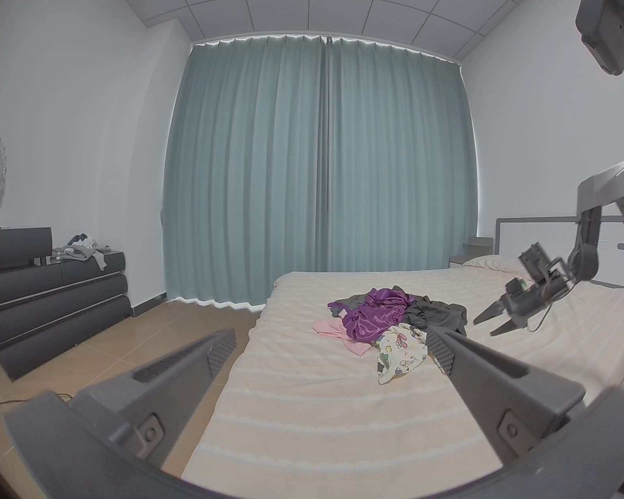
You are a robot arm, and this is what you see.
Prompt: How much more distant from the viewpoint is point (426, 78) than point (455, 302)? Use a full sentence.
Response: From the viewpoint, point (426, 78) is farther than point (455, 302) by approximately 79.2 centimetres.

Prompt: Which has the larger distance to the camera, point (438, 406) or point (332, 348)? Use a full sentence.
Response: Of point (438, 406) and point (332, 348), the one farther from the camera is point (332, 348).

Prompt: Please compare point (189, 189) and point (398, 362) and say which is nearer to the camera. Use a full sentence.
Response: Between point (189, 189) and point (398, 362), the one that comes first in depth is point (398, 362).

Prompt: What depth would a depth sensor at the camera report for point (421, 78)? Use a full sentence.
Response: Point (421, 78) is at a depth of 160.2 centimetres.

